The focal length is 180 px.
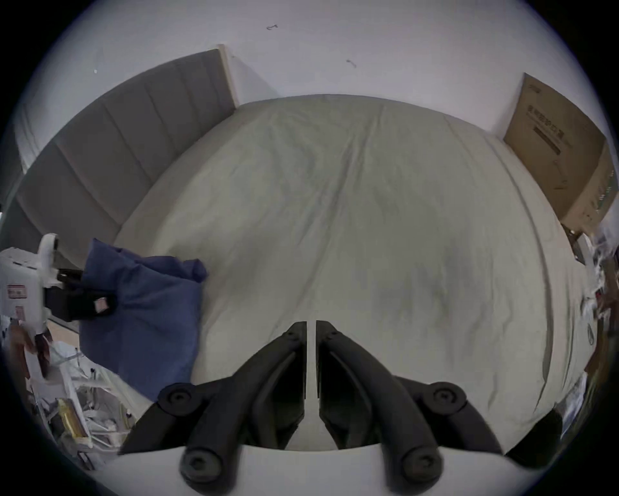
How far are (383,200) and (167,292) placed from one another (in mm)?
338

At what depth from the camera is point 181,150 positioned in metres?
0.476

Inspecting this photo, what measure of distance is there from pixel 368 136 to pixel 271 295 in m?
0.424

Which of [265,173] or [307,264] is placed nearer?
[307,264]

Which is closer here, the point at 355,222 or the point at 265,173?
the point at 355,222

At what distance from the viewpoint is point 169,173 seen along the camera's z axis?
1.342 feet

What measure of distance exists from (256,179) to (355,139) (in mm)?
251

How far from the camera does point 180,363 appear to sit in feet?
0.503

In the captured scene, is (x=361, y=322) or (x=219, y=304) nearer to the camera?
(x=361, y=322)

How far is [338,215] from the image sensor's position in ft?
0.846

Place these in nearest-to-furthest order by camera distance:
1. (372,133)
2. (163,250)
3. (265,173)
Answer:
(163,250)
(265,173)
(372,133)

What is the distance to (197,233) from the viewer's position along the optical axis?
0.265 m

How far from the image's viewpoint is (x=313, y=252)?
0.229 metres

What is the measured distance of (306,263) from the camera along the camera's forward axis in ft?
0.727

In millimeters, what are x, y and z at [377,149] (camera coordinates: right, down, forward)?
(149, -217, 349)

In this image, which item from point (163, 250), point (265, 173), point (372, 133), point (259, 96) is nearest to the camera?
point (163, 250)

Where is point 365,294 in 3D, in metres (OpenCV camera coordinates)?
(0.063, 0.051, 0.196)

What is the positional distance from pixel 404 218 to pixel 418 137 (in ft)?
1.107

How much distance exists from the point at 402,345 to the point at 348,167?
0.976 ft

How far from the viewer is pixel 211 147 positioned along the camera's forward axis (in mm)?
447

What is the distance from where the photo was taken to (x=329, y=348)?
0.238 feet

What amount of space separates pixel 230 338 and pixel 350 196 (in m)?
0.259

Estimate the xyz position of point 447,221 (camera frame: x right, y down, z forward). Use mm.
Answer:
(222, -43, 238)
